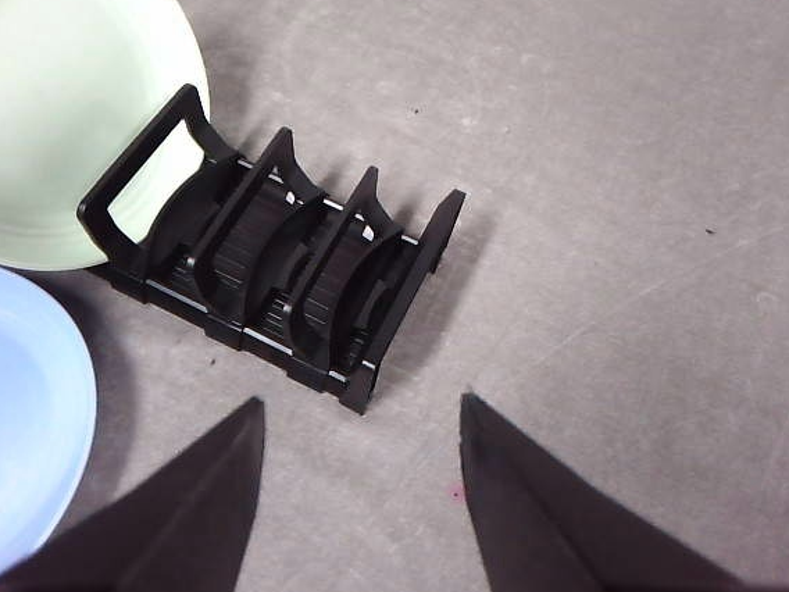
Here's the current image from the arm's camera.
### Distance from the jaw tips to the blue plate at pixel column 3, row 393 along the approach axis?
Options: 19.5 centimetres | 9.9 centimetres | 38.3 centimetres | 5.0 centimetres
19.5 centimetres

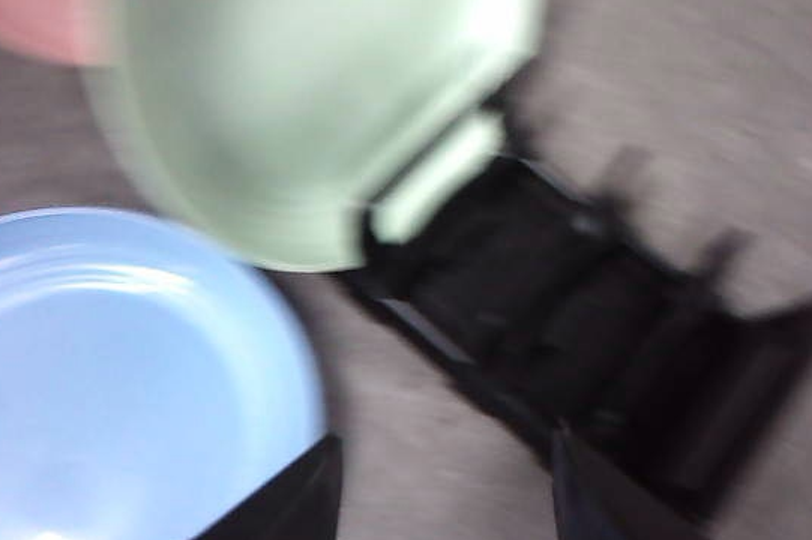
### Distance from the jaw tips to the green plate at pixel column 291, row 69 along the approach axis?
Options: 18.3 centimetres | 3.8 centimetres | 8.3 centimetres | 1.7 centimetres
18.3 centimetres

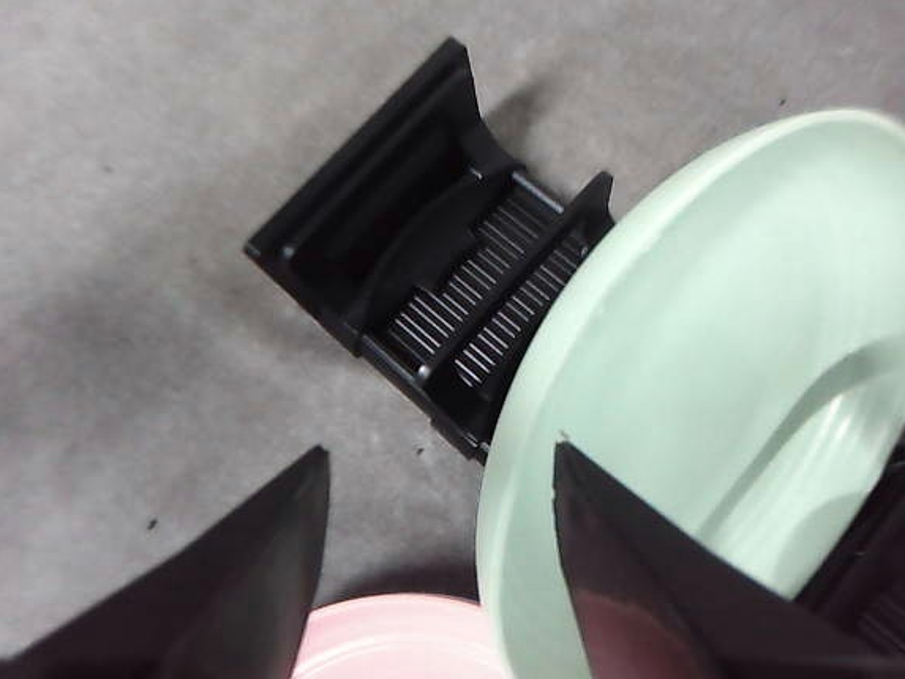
### Distance from the jaw tips to the pink plate at pixel column 387, row 635 along the approach axis?
Options: 21.7 centimetres | 10.1 centimetres | 46.5 centimetres
10.1 centimetres

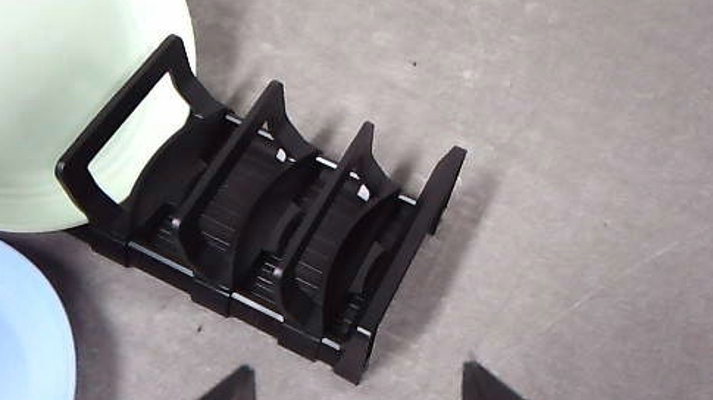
### Distance from the jaw tips to the black rack at pixel column 294, row 243 along the approach axis?
Options: 18.8 centimetres | 12.2 centimetres
18.8 centimetres

